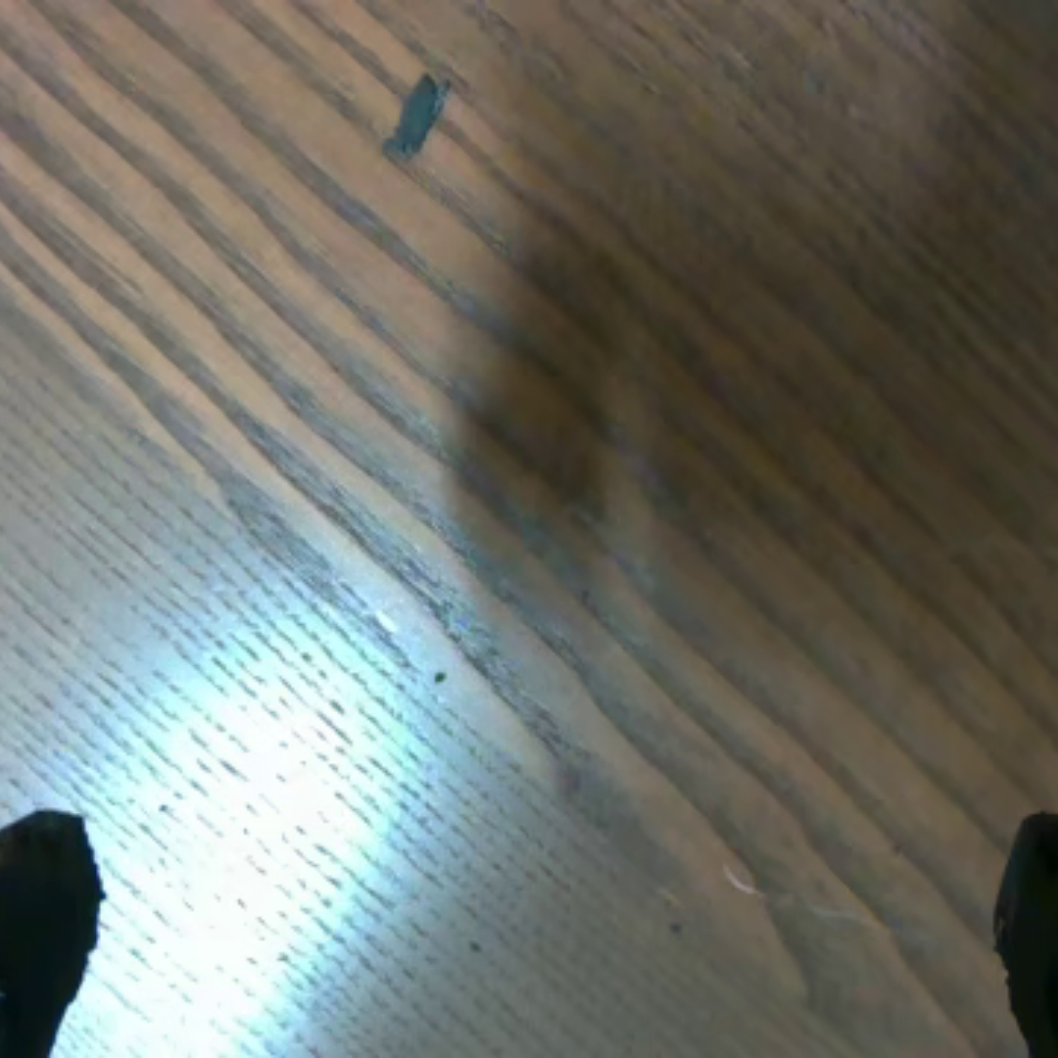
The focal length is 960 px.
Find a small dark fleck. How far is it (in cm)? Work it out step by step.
Position in the image: (421, 107)
Edge pixels: (394, 159), (438, 80)
Size in pixels = sqrt((438 - 394)**2 + (159 - 80)**2) = 90 px
True size ~ 1.5 cm
Depth = focal length * true size / size in pixels = 960 * 1.5 / 90 = 16.0 cm
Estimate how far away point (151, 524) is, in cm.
17.6
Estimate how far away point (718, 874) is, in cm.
18.0
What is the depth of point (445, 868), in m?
0.182
